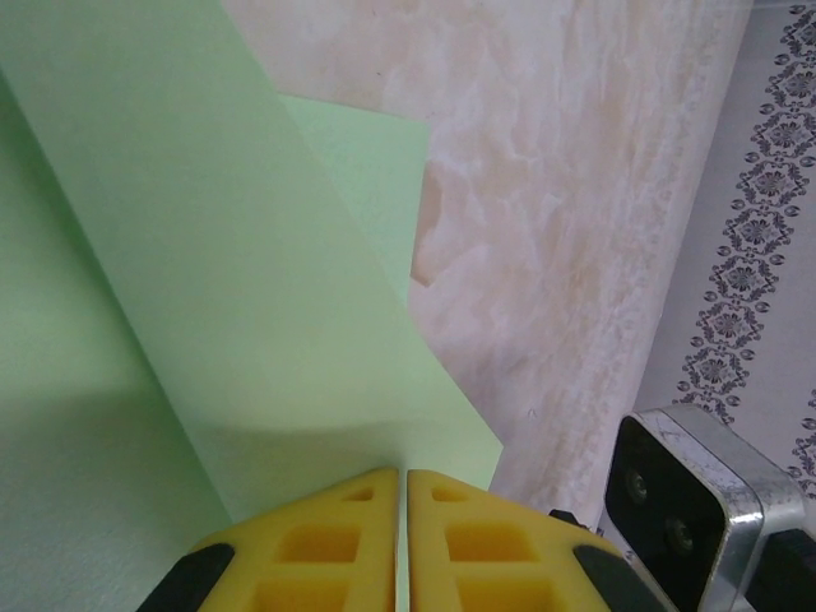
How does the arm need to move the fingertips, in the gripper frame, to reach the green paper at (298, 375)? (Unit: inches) left: 0.6 inches; up: 1.2 inches; back: 0.3 inches
